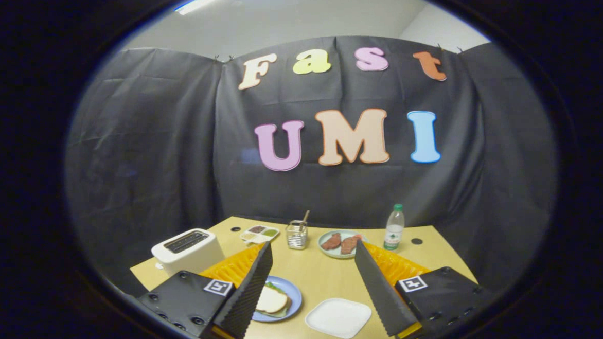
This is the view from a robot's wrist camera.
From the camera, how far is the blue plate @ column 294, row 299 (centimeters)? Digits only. 32
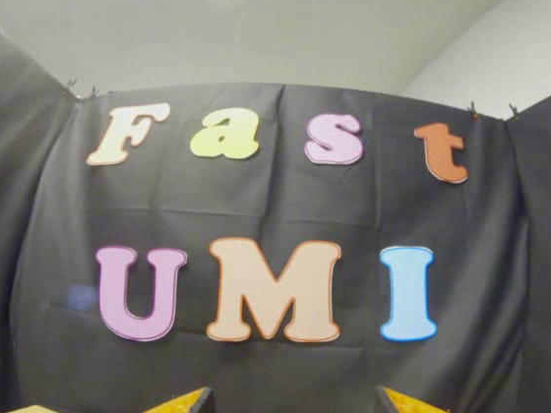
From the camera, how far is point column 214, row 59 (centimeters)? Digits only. 209
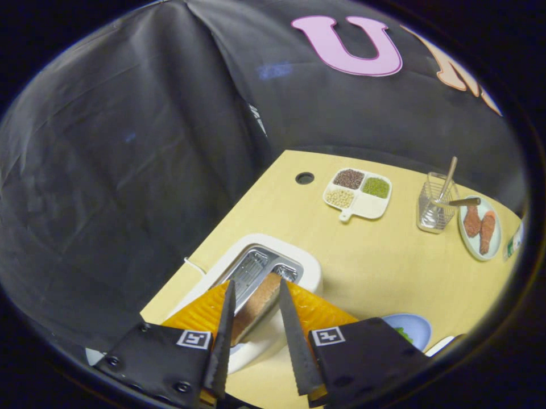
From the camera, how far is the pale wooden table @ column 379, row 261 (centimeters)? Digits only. 30
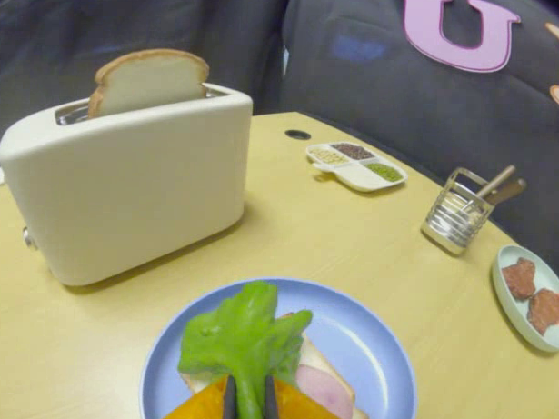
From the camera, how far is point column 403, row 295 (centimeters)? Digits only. 29
